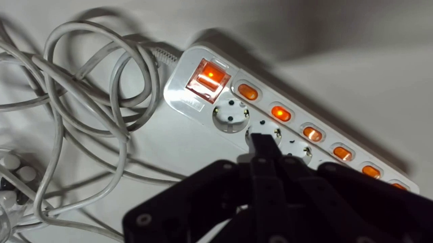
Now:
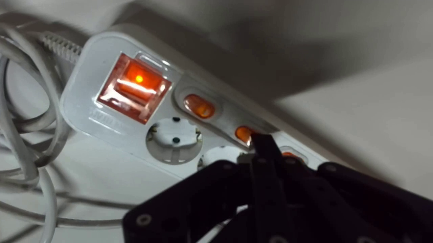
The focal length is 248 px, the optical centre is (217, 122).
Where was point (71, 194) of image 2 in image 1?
[133, 157]
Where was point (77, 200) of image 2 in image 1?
[135, 162]
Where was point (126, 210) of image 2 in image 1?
[168, 176]
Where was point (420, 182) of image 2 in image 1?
hidden
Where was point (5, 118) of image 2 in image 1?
[114, 95]
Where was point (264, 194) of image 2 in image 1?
on the gripper
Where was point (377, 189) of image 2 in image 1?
on the gripper
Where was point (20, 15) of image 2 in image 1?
[141, 36]
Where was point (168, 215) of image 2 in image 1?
on the gripper
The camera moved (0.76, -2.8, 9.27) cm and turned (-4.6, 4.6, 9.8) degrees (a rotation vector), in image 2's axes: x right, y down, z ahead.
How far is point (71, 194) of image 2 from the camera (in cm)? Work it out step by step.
Match in image 1: (133, 157)
Lens distortion: small
Corrected for the turn = (133, 157) rotated by (4.6, -4.6, -9.8) degrees = (117, 153)
Parallax in x = 117 - 71 = 46 px
Pixels from centre = 117 - 217 = -100 px
Depth = (focal length * move right - pixels from centre * move ahead) / parallax = (248 * 0.76 - (-100) * 9.27) / 46 = (188.48 - (-927)) / 46 = 1115.48 / 46 = 24.2 cm
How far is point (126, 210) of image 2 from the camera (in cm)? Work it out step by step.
Match in image 1: (168, 176)
Lens distortion: small
Corrected for the turn = (168, 176) rotated by (4.6, -4.6, -9.8) degrees = (156, 166)
Parallax in y = 166 - 210 = -44 px
Pixels from centre = 166 - 122 = 44 px
Depth = (focal length * move down - pixels from centre * move ahead) / parallax = (248 * (-2.8) - 44 * 9.27) / (-44) = (-694.4 - 407.88) / (-44) = -1102.28 / (-44) = 25.1 cm
